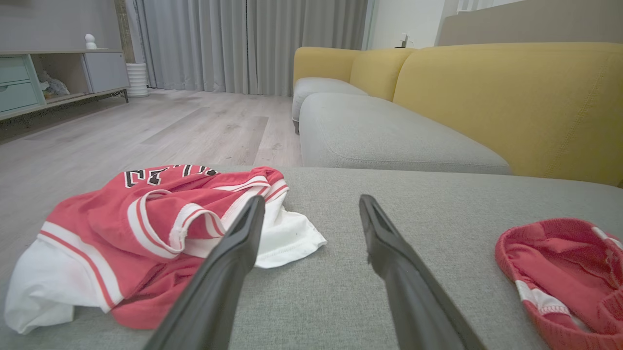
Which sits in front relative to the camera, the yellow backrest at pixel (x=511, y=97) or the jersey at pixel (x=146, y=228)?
the jersey
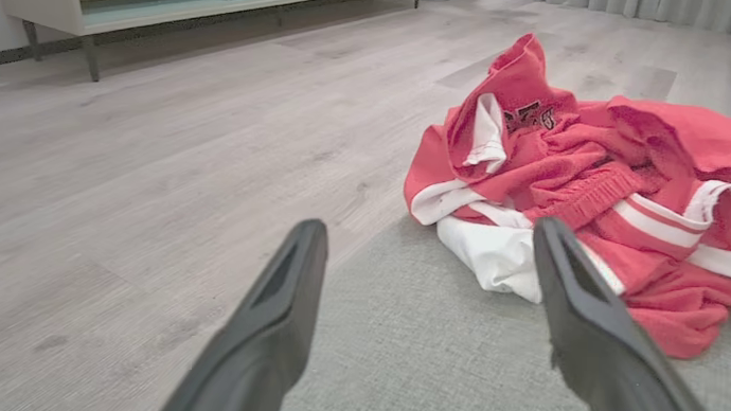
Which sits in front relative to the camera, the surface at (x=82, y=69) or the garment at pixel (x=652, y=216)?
the garment at pixel (x=652, y=216)
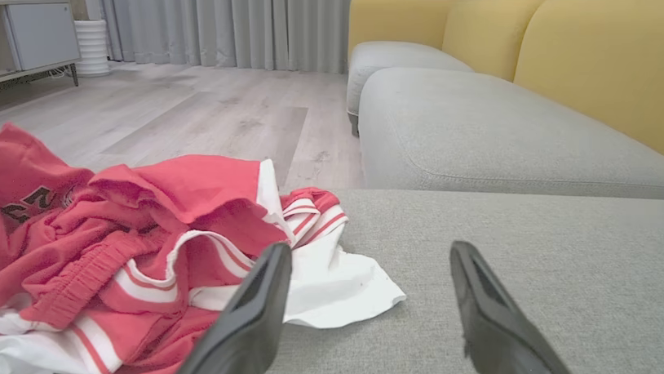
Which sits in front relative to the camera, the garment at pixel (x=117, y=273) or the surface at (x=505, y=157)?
the garment at pixel (x=117, y=273)
